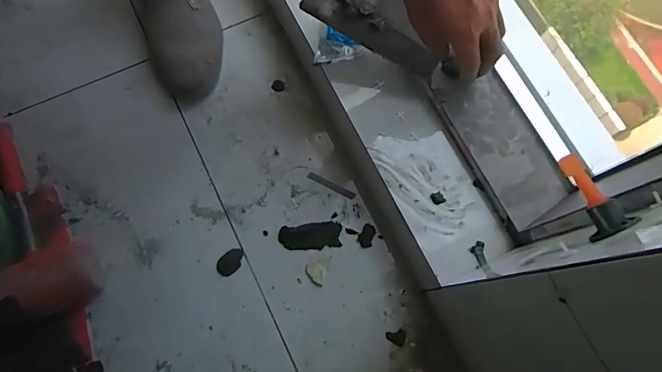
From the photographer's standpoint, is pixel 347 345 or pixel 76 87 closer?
pixel 347 345

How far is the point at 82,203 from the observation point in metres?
0.609

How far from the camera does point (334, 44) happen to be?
576 millimetres

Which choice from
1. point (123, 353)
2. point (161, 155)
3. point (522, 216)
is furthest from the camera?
point (161, 155)

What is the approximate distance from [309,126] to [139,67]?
0.276m

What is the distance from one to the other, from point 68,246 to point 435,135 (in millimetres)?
490

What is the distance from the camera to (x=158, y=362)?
55.8 centimetres

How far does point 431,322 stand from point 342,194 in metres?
0.205

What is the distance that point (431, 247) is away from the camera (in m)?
0.524

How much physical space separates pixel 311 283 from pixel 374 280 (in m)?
0.084

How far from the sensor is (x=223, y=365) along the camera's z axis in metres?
0.558

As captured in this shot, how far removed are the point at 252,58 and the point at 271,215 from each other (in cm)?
24.2

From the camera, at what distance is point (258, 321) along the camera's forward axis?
1.886 feet

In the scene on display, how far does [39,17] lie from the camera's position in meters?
0.694

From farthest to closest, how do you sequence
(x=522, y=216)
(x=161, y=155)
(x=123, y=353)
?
(x=161, y=155)
(x=123, y=353)
(x=522, y=216)

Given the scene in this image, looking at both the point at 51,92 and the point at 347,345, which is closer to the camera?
the point at 347,345

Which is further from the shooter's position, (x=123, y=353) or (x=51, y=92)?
(x=51, y=92)

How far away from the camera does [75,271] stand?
559 millimetres

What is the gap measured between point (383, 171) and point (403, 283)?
0.157m

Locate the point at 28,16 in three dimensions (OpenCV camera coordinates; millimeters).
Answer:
(-466, -261, 689)

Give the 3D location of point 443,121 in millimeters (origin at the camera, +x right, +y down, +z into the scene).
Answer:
(141, -81, 560)

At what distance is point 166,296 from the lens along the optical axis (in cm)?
58.3

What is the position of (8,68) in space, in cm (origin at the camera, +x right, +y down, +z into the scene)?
(-48.0, -17.5, 66.6)
